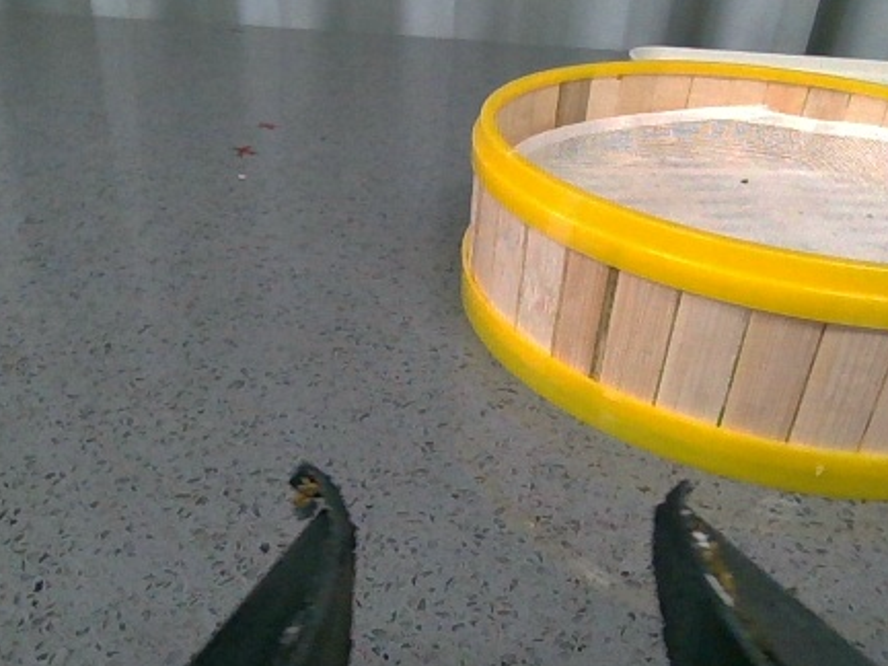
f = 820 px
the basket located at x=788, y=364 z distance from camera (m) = 0.206
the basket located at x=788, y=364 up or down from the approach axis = down
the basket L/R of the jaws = right
